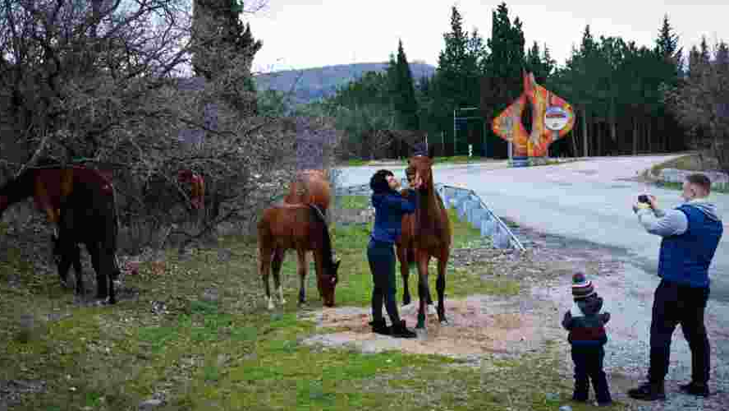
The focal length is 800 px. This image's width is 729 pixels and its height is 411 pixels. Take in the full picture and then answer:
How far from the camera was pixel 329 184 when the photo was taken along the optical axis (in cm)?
2341

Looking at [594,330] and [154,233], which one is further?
[154,233]

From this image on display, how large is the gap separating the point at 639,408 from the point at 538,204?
2055 cm

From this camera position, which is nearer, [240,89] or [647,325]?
[647,325]

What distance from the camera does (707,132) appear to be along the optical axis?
110 feet

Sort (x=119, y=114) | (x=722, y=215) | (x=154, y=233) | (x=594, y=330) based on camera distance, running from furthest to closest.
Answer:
1. (x=722, y=215)
2. (x=154, y=233)
3. (x=119, y=114)
4. (x=594, y=330)

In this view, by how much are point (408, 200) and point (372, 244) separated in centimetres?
83

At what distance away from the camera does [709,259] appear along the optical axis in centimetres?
746

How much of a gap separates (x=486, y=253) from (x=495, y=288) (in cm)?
379

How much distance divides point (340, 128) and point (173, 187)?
38.6 feet

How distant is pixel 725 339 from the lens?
9812 millimetres

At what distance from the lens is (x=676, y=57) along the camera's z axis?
71.3 metres

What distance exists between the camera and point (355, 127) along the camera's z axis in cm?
7634

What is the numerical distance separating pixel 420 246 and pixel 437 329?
1.10m

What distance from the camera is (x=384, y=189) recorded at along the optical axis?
32.1ft

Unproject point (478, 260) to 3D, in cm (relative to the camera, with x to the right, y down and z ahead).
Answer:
(235, 115, 1647)

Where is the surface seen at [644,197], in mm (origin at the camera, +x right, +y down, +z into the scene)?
(2714, -75, 7708)

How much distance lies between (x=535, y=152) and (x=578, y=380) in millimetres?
50674

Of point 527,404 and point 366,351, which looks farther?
point 366,351

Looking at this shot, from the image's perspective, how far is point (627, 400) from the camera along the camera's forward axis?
7340mm

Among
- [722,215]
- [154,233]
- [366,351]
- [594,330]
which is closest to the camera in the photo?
[594,330]

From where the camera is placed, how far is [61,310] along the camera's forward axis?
1114 cm

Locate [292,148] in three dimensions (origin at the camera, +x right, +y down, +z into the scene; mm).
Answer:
(-1760, -1398, 19485)
